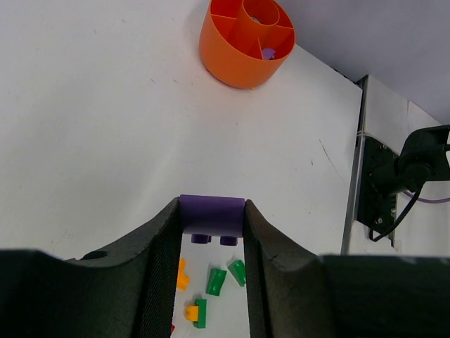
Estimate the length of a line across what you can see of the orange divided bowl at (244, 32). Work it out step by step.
Physical size ≈ 15.7 cm
Edges: (199, 44), (294, 44)
Size in the image = 294 − 199 = 95 px
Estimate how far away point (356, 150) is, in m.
0.567
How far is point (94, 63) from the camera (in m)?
0.403
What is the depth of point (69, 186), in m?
0.334
